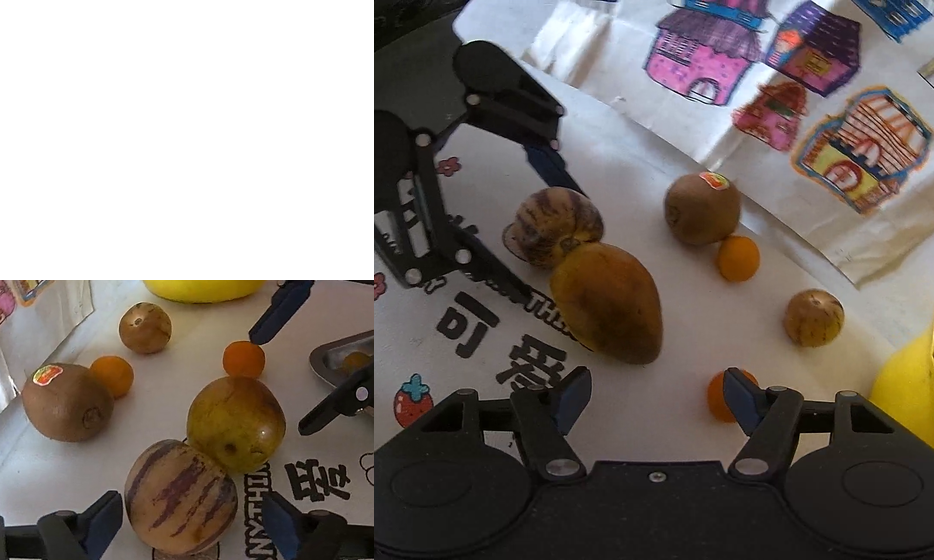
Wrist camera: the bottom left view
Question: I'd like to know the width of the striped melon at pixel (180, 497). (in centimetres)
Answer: 4.7 centimetres

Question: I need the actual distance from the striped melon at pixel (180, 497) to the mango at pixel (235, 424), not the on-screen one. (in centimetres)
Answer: 4.6 centimetres

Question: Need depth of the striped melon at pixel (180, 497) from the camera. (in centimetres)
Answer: 12.6 centimetres

